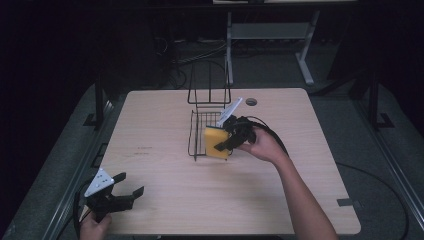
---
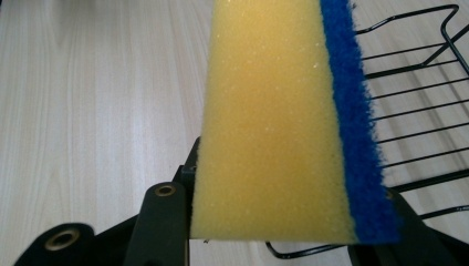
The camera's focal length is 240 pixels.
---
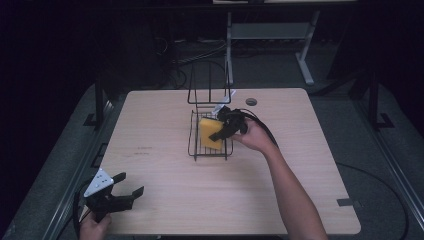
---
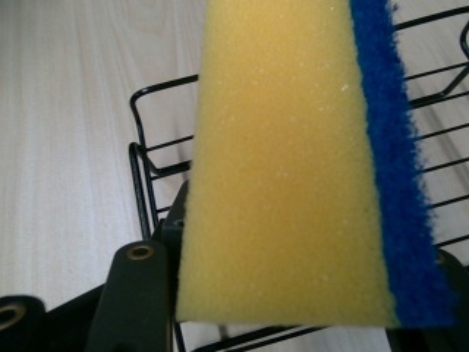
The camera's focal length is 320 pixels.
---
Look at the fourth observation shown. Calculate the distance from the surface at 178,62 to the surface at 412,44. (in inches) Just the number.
6.6
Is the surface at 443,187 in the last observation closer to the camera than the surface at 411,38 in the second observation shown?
Yes.
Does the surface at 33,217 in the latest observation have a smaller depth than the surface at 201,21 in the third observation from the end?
Yes.
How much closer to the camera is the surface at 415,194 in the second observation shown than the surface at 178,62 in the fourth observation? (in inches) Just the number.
1.5
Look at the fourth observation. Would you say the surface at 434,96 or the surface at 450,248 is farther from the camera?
surface at 434,96
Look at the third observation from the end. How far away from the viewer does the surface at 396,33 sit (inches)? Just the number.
9.7
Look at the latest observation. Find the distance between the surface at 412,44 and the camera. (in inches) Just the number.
8.8
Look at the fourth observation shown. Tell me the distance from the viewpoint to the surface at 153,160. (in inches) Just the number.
8.1
